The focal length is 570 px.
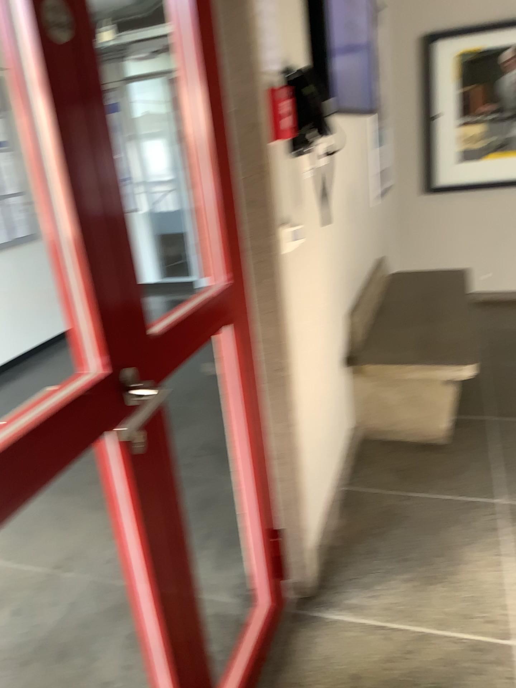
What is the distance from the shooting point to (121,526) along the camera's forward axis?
105 centimetres

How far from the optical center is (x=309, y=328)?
213cm

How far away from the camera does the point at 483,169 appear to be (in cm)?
434

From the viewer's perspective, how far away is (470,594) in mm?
1836

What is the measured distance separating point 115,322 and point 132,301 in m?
0.06

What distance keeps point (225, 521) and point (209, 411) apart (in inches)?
41.2

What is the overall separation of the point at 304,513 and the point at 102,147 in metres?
1.36

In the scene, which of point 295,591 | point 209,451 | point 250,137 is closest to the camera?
point 250,137

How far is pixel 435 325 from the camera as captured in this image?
2902mm

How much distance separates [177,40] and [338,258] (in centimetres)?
145

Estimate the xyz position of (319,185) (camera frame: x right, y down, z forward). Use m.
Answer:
(0.24, -0.63, 2.31)

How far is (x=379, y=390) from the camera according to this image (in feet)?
8.81

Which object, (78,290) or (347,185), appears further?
(347,185)

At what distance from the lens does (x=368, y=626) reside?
1.75 metres

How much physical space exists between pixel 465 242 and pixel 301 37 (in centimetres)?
303

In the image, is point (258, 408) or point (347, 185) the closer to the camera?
point (258, 408)

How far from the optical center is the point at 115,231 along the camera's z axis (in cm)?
94

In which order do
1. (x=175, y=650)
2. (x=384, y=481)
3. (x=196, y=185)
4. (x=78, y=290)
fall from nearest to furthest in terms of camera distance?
(x=78, y=290), (x=175, y=650), (x=196, y=185), (x=384, y=481)

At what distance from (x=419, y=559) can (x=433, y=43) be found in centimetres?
367

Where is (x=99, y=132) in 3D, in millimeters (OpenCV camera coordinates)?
(-241, -318, 868)

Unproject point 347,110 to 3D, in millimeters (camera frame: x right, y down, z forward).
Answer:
(677, -1789, 4430)

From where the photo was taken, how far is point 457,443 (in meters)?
2.70

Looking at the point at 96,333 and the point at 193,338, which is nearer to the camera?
the point at 96,333
